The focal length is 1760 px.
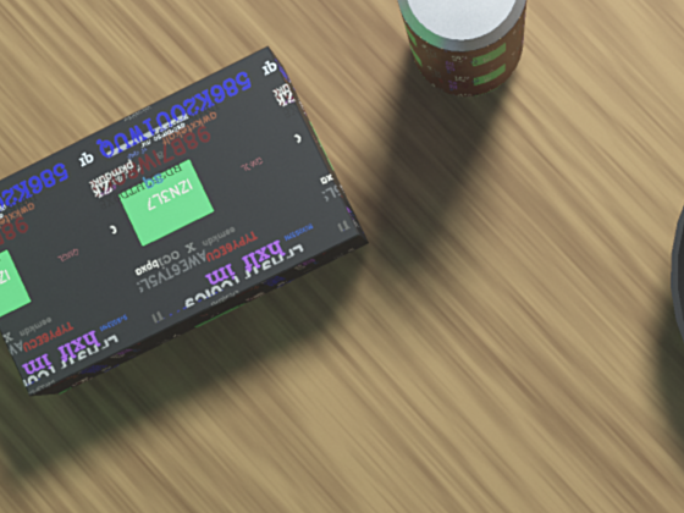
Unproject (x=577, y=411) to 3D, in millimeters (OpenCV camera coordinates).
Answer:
(110, 72, 829)

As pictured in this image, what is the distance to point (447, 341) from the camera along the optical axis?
0.84 metres

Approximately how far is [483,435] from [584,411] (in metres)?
0.05

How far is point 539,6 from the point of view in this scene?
842mm

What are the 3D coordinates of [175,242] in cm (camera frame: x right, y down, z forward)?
(-7.5, -0.6, 79.1)

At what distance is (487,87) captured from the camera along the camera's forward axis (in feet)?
2.69

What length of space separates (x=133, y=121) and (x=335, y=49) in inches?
4.43

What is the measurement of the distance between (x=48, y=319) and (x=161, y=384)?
0.255ft

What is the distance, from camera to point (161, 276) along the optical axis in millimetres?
791

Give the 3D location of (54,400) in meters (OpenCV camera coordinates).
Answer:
(-0.140, 0.070, 0.852)

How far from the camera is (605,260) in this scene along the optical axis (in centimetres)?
83.2

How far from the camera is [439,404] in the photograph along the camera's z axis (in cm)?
83.5

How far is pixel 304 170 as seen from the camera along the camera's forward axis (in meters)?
0.79

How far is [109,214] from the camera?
79.5cm

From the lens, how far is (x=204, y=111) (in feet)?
2.60
